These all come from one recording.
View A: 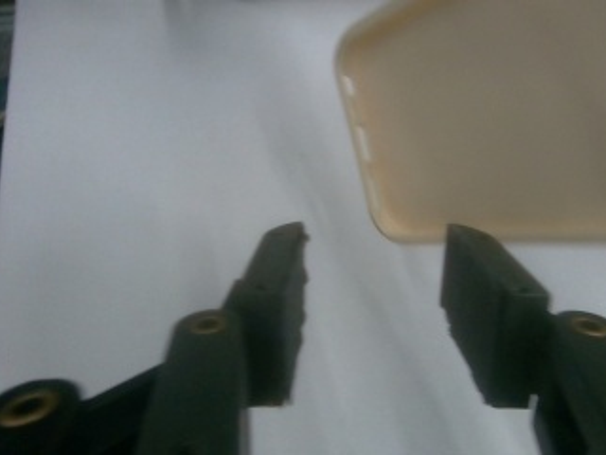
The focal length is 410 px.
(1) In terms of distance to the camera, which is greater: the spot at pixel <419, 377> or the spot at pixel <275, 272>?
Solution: The spot at pixel <419, 377>
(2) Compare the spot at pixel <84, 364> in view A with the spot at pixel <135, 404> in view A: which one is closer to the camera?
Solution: The spot at pixel <135, 404> in view A
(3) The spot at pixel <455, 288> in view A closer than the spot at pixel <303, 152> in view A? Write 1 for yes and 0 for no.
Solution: 1
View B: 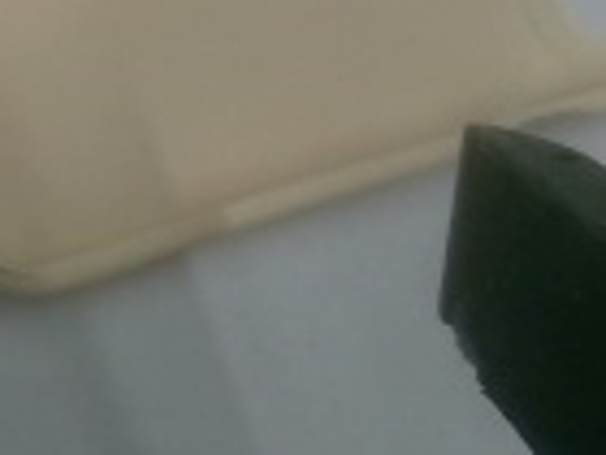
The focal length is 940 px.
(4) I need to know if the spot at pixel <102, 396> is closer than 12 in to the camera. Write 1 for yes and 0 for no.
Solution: 1
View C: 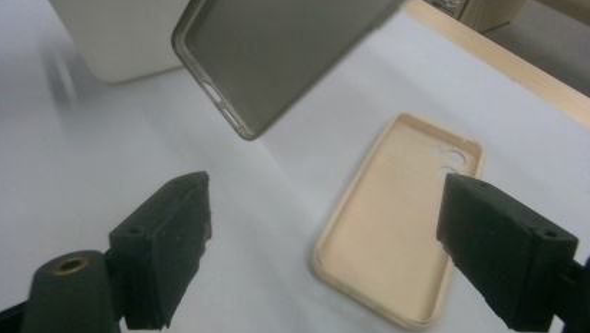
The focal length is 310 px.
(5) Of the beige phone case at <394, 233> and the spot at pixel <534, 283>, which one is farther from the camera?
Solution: The beige phone case at <394, 233>
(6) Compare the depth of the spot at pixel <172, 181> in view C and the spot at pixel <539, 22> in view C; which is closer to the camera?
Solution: The spot at pixel <172, 181> in view C
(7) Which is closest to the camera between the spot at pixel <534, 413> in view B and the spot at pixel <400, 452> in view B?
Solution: The spot at pixel <534, 413> in view B
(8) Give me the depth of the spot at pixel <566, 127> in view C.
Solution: 11.7 in
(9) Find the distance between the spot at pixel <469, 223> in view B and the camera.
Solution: 4.0 in
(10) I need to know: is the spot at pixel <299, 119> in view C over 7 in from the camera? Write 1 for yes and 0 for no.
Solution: 1
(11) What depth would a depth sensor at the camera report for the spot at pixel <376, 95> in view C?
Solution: 12.0 in
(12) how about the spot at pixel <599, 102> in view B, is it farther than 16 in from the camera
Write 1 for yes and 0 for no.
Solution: 0
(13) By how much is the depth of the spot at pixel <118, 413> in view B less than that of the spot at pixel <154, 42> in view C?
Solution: 5.0 in
